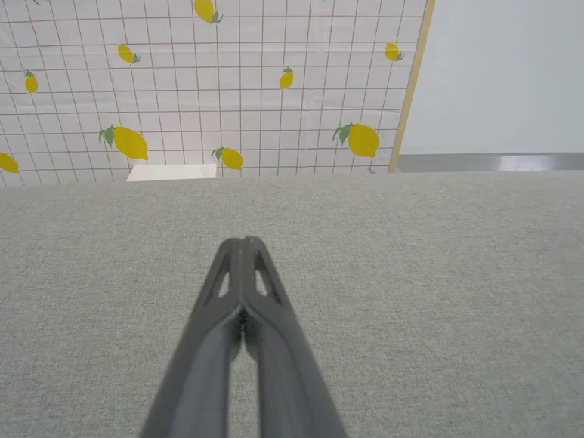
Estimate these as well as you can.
Tell me if the spot at [128, 268] is farther away than the spot at [140, 383]. Write 1 for yes and 0 for no.
1
How far do you reckon the spot at [567, 155] is from the spot at [140, 383]?
150.7cm.
Nearer to camera: the spot at [82, 287], or the spot at [137, 40]?
The spot at [82, 287].
